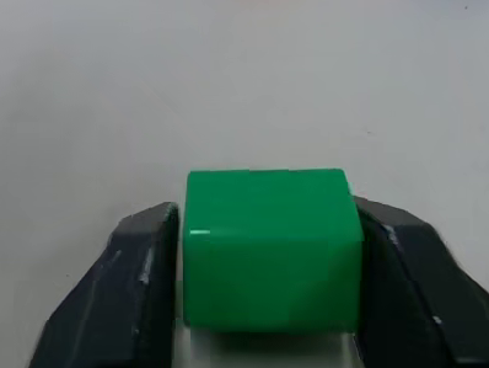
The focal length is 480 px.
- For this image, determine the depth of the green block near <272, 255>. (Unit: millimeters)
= 79
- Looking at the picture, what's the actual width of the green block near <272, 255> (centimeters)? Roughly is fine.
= 3
